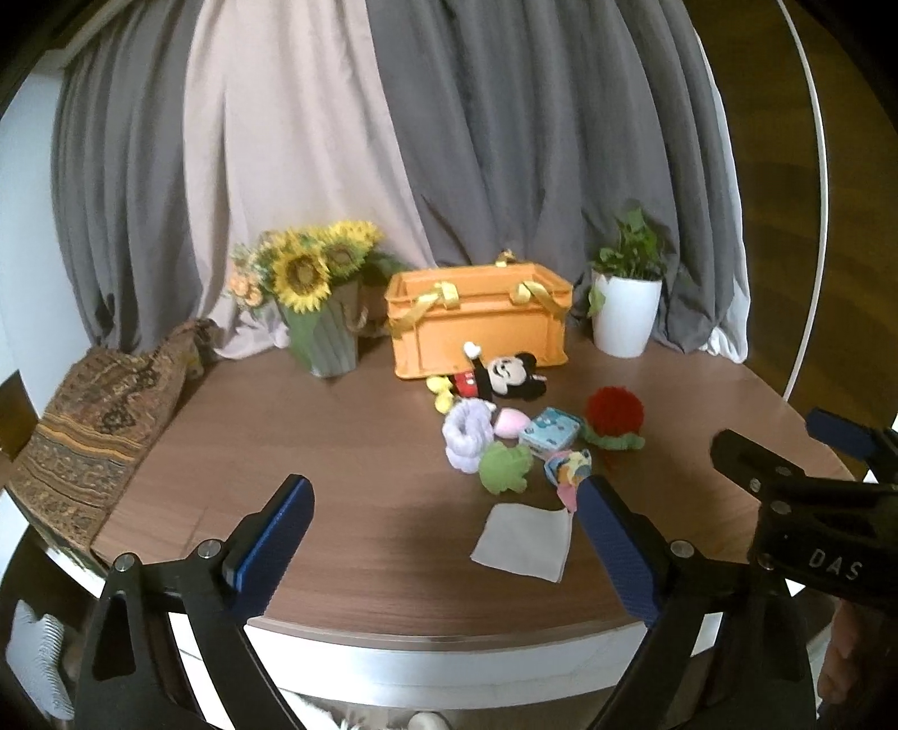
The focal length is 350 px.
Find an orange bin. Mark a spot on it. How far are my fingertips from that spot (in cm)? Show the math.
Where the fingertips would meet: at (444, 471), depth ≈ 13.1 cm
Orange bin: at (512, 308), depth ≈ 50.2 cm
Forward = object depth − fingertip depth = 50.2 − 13.1 = 37.1 cm
Right of the fingertips ≈ 10.1 cm
Down from the fingertips ≈ -14.4 cm
Straight-line distance = √(forward² + right² + down²) = √(37.1² + 10.1² + (-14.4)²) = 41.1 cm
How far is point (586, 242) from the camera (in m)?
0.68
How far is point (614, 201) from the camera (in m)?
0.56
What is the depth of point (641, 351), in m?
0.59
